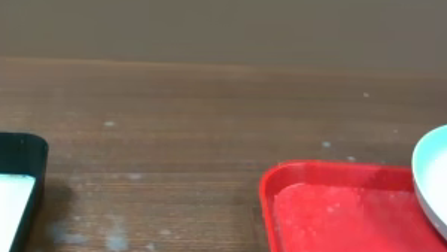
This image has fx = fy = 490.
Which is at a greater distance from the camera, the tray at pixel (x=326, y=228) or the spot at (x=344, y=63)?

The more distant is the spot at (x=344, y=63).

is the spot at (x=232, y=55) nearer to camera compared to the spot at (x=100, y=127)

No.

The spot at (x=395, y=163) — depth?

Somewhere near 47 centimetres.

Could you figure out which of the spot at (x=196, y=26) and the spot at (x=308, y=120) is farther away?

The spot at (x=196, y=26) is more distant.

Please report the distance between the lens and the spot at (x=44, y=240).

It's 33 centimetres away.

